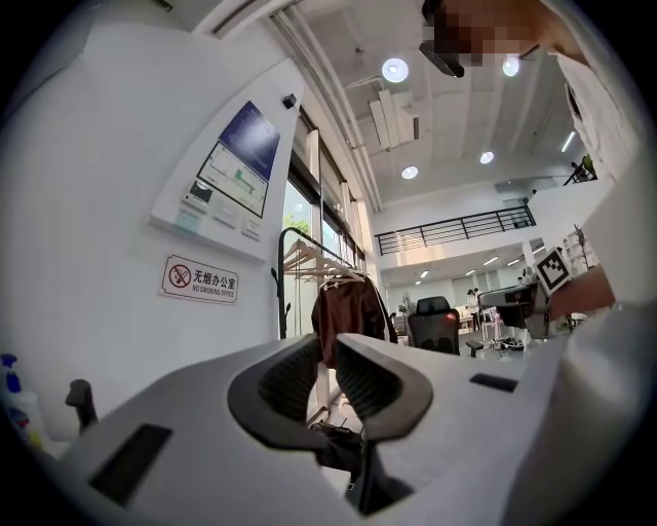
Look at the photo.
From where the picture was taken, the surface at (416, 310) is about 144.1cm away.
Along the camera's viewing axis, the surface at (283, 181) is 81.3cm out.
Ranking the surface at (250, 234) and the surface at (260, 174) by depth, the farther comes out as the surface at (260, 174).
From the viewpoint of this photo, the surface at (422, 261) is 451.2cm away.
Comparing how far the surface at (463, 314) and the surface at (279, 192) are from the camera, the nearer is the surface at (279, 192).
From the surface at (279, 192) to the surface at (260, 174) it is 14.8cm.
